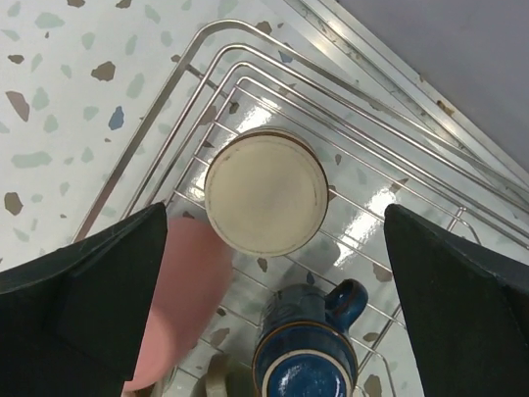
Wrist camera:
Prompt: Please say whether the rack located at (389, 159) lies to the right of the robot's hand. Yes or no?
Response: Yes

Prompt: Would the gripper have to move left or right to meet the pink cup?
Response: It's left for the pink cup.

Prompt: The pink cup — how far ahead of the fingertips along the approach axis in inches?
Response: 0.4 in.

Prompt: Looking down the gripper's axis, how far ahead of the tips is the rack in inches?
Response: That'd be 4.9 in.

